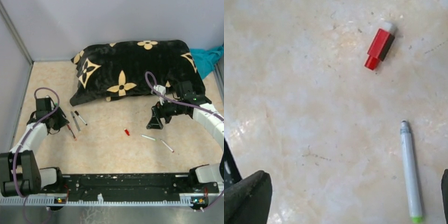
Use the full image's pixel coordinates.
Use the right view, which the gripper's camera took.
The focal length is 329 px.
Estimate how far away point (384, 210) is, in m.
0.281
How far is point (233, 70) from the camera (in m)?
0.356
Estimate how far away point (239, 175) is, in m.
0.357
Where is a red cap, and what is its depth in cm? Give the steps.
Location: (378, 46)
Edge pixels: (369, 68), (388, 30)
Size in the image = sqrt((388 - 369)^2 + (68 - 30)^2) = 42 px
Actual size ≈ 3.4 cm
Distance from the camera = focal length * actual size / size in the image = 329 * 3.4 / 42 = 26.6 cm
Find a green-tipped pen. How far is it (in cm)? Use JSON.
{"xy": [411, 182], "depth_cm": 26.5}
